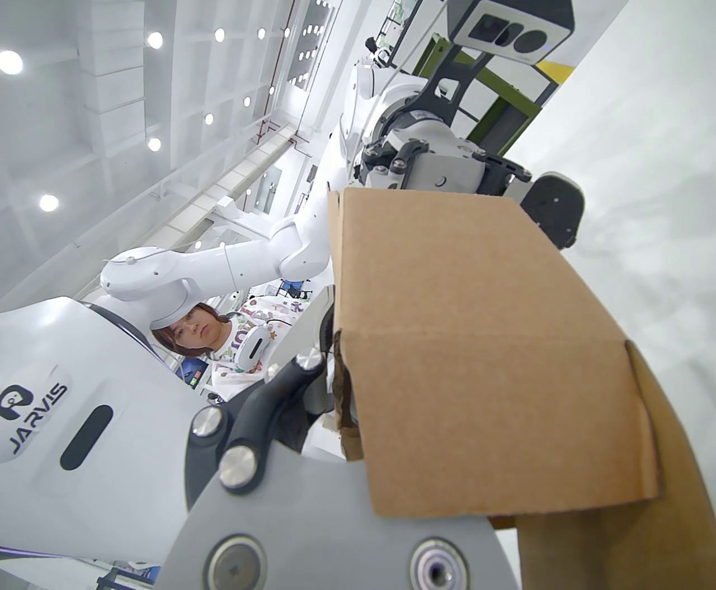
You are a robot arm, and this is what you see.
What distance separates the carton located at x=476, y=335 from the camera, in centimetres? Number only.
6.6
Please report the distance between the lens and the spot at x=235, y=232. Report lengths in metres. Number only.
5.837
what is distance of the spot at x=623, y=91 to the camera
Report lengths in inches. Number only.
10.3
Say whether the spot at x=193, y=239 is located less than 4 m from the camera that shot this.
no
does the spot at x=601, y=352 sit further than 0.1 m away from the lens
no
